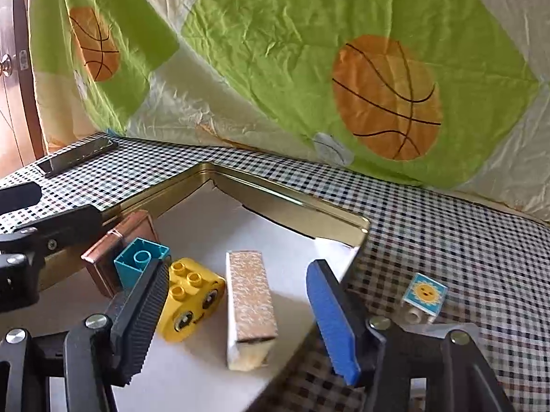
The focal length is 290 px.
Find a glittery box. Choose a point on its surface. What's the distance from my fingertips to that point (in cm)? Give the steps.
Where the fingertips would meet: at (238, 269), depth ≈ 12.9 cm
Glittery box: at (250, 301), depth ≈ 16.8 cm
Forward = object depth - fingertip depth = 16.8 - 12.9 = 3.9 cm
Right of the fingertips ≈ 0.7 cm
Down from the fingertips ≈ 3.2 cm
Straight-line distance = sqrt(forward^2 + right^2 + down^2) = sqrt(3.9^2 + 0.7^2 + 3.2^2) = 5.1 cm
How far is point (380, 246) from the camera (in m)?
0.276
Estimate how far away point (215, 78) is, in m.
0.423
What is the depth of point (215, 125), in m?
0.472
